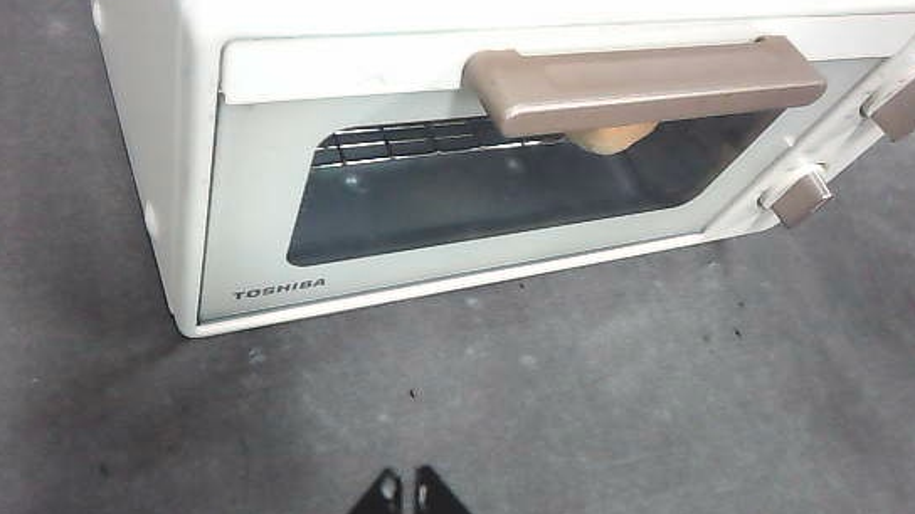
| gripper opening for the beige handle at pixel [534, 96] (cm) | 2.3 |
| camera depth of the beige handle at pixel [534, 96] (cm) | 22.3 |
